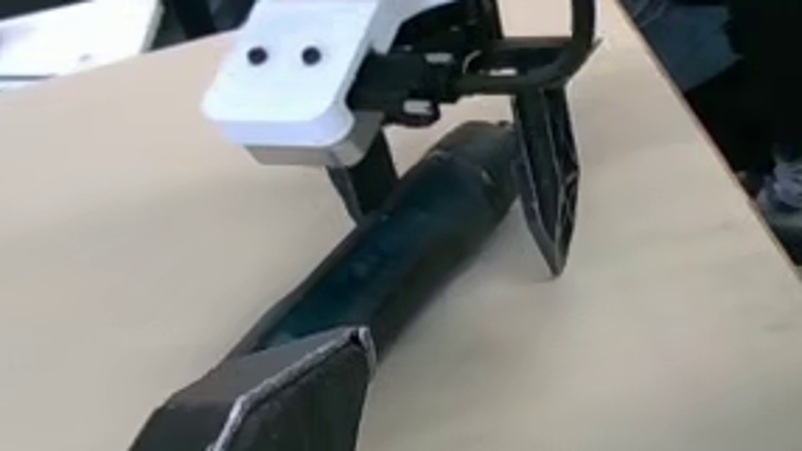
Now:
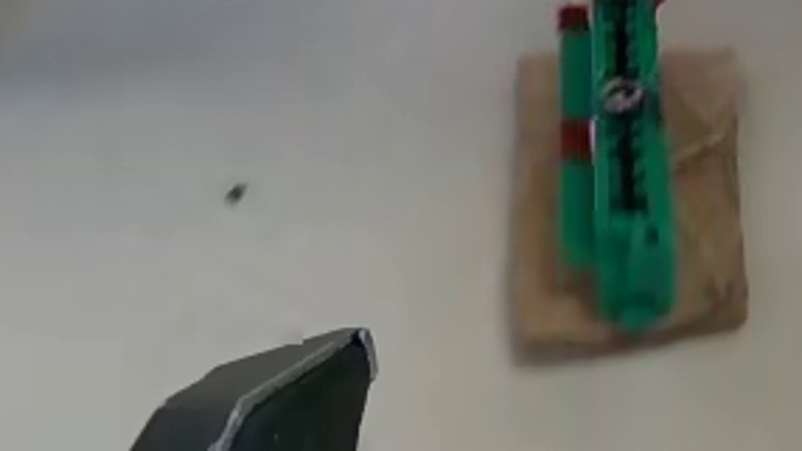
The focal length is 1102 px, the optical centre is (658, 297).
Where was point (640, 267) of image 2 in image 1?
out of view
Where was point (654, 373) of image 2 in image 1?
out of view
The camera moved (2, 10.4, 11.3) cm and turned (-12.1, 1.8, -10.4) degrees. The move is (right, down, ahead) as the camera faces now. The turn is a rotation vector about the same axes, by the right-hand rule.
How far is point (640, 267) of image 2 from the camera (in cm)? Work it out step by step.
In image 1: out of view, so can't triangulate
Estimated depth ≈ 11.8 cm
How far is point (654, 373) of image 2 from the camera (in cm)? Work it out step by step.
In image 1: out of view, so can't triangulate
Estimated depth ≈ 12.3 cm
